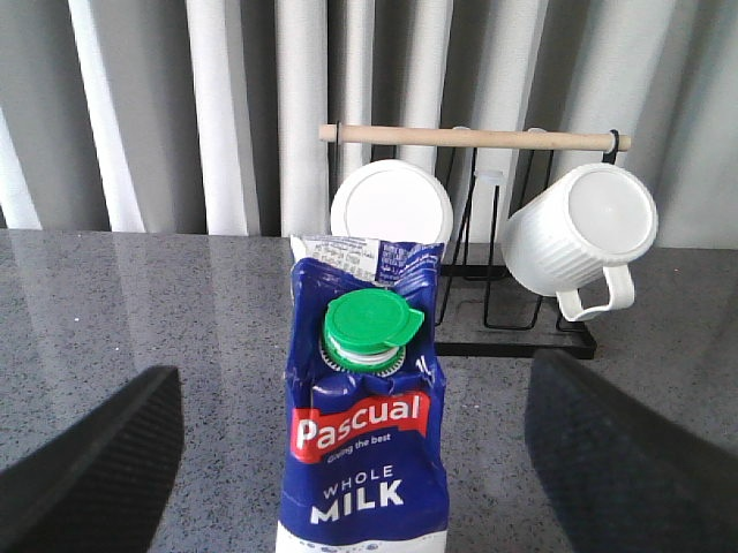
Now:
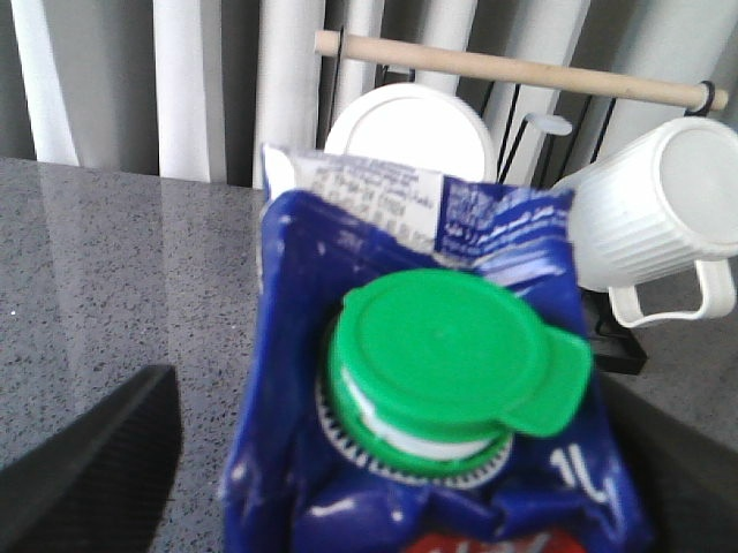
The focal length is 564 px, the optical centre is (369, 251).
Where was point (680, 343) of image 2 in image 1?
[633, 333]
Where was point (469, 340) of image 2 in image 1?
[379, 316]
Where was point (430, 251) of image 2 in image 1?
[372, 280]
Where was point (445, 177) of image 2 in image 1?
[381, 241]
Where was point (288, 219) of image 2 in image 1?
[303, 272]
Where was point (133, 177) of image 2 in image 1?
[188, 238]
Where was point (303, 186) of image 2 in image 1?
[309, 255]
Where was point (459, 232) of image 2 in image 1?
[388, 269]
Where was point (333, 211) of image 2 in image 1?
[324, 265]
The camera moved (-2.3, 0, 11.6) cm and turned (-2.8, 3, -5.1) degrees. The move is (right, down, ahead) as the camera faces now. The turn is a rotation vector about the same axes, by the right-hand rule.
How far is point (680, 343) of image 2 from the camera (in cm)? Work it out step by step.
Match in image 1: (633, 333)
Lens distortion: small
Corrected for the turn = (633, 333) rotated by (2.8, -3, 5.1) degrees = (589, 325)
Shift in x = 589 - 680 = -91 px
Pixels from centre = 589 - 369 = 220 px
Depth = (focal length · move right - pixels from centre · move ahead) / shift = (564 · (-2.3) - 220 · 11.6) / (-91) = (-1297.2 - 2552) / (-91) = -3849.2 / (-91) = 42.3 cm
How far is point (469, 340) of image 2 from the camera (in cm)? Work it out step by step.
Match in image 1: (379, 316)
Lens distortion: small
Corrected for the turn = (379, 316) rotated by (2.8, -3, 5.1) degrees = (345, 288)
Shift in x = 345 - 469 = -124 px
Pixels from centre = 345 - 369 = -24 px
Depth = (focal length · move right - pixels from centre · move ahead) / shift = (564 · (-2.3) - (-24) · 11.6) / (-124) = (-1297.2 - (-278.4)) / (-124) = -1018.8 / (-124) = 8.2 cm
